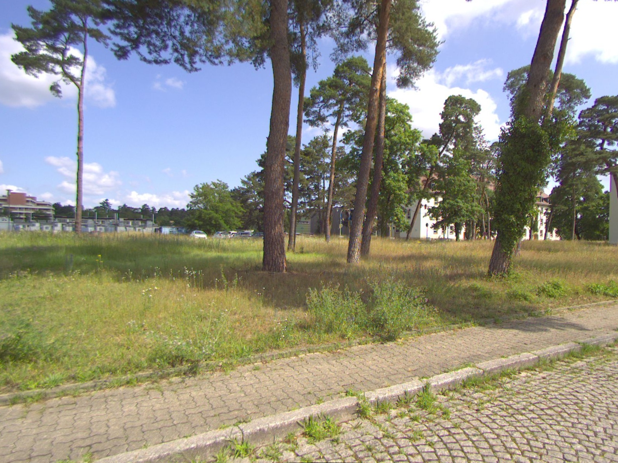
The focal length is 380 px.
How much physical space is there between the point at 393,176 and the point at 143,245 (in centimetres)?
3279

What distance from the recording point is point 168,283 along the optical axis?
8283 millimetres

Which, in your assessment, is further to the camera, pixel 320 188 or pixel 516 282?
pixel 320 188

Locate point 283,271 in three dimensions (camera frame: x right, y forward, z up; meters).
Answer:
(-0.73, 11.12, -1.13)

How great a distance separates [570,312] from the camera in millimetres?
7357

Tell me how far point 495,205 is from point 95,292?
9.63 meters

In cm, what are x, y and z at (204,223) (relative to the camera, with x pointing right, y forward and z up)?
(-1769, 6543, 123)

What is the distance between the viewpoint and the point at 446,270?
1143 centimetres

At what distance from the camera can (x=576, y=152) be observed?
4646 cm

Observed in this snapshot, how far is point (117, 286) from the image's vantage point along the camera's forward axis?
27.0 feet

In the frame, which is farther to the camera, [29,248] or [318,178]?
[318,178]

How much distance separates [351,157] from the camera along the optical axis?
5070 cm

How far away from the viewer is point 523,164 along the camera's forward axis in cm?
927

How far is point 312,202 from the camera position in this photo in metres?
74.1

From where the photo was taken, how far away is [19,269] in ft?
37.3

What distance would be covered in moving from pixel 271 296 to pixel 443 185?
5000cm

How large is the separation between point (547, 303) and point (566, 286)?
171 centimetres

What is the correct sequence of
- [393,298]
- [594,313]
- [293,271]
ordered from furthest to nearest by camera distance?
[293,271] → [594,313] → [393,298]

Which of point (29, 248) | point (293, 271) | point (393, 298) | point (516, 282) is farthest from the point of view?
point (29, 248)

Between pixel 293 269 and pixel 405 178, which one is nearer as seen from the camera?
pixel 293 269

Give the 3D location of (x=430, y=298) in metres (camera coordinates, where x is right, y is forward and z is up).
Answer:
(2.35, 7.26, -1.25)

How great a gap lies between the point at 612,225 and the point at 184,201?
71195mm

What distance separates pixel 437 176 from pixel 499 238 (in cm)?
4533
